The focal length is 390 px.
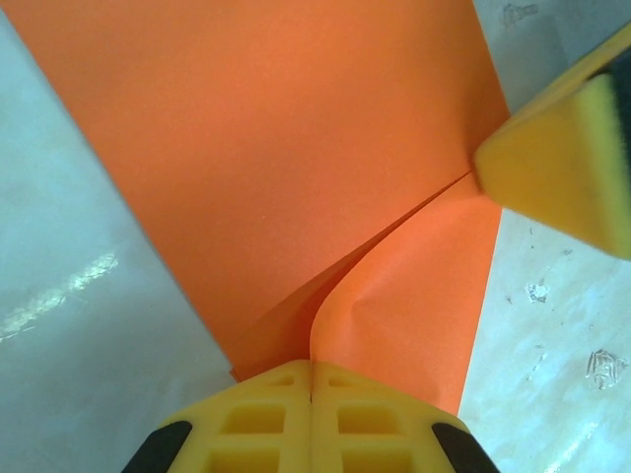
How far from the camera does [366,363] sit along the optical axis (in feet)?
0.323

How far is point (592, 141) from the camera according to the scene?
0.062 m

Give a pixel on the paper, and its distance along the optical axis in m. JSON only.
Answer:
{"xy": [297, 168], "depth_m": 0.088}

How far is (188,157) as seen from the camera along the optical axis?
8.1cm

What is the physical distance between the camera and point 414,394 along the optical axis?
104mm

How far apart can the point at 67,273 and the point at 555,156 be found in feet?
0.316

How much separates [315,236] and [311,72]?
37 millimetres

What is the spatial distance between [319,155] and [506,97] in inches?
2.26

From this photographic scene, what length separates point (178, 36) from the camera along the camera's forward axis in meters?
0.078

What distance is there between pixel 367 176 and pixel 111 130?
0.185 ft

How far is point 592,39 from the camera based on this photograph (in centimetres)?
11.3

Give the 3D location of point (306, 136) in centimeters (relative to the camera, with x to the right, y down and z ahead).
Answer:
(-0.1, -2.3, 8.8)

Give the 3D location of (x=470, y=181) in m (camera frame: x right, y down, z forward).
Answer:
(0.043, -0.016, 0.103)

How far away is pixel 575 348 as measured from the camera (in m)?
0.124

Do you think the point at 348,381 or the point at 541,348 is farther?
the point at 541,348

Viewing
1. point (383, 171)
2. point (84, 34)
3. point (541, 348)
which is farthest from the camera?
point (541, 348)

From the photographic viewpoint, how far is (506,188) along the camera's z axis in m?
0.092

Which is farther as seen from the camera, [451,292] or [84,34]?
[451,292]
